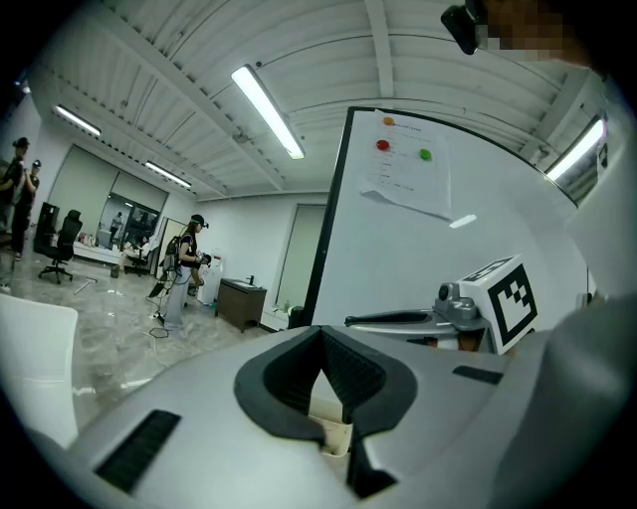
Point x=274, y=182 is at a depth of 2.6 m.
From where the picture was taken, point x=452, y=227 is about 0.2 m away.
The distance from point x=206, y=140 to point x=322, y=280 is 3.0 m.
Relative to the camera, point x=290, y=171 is deeper than point x=322, y=280 by 2.2 m.
In this image, the depth of point x=212, y=195 is roughly 3.6 m.
The actual distance between point x=212, y=195 and point x=452, y=227 is close to 5.0 m.
Point x=206, y=140 is at a depth of 1.7 m.
